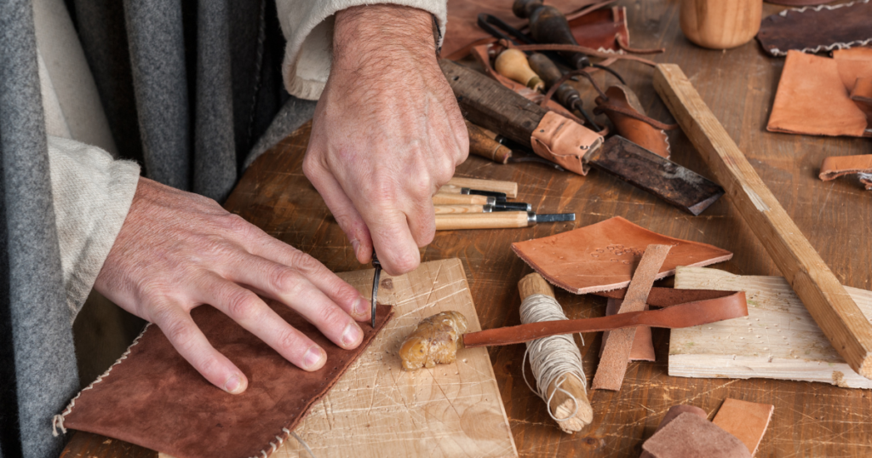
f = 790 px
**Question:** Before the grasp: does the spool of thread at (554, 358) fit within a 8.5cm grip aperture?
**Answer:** Yes

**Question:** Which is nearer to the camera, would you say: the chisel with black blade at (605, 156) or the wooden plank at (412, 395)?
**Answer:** wooden plank

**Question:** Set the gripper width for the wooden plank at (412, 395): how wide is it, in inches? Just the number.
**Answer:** 6.5

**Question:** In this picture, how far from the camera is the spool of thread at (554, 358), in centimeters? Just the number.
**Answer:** 52.5

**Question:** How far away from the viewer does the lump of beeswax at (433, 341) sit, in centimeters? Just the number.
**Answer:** 53.1

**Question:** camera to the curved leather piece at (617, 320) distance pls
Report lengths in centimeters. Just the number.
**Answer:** 54.1

